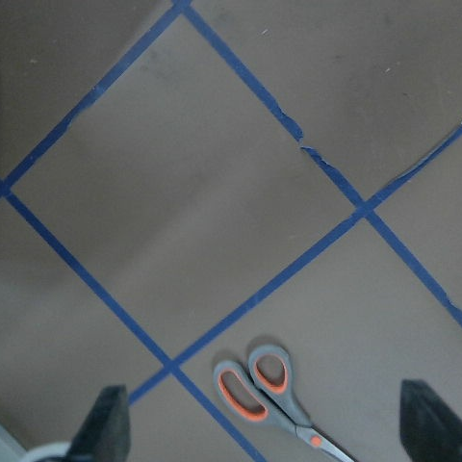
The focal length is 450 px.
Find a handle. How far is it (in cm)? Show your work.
Location: (278, 390)
Opposite edges: (263, 346), (286, 414)
Size in pixels = √((286 − 263)² + (414 − 346)²) = 72 px
True size ≈ 7.2 cm
Depth = focal length × true size / size in pixels = 450 × 7.2 / 72 = 45.0 cm
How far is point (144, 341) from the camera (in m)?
0.438
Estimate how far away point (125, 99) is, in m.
0.400
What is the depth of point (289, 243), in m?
0.408
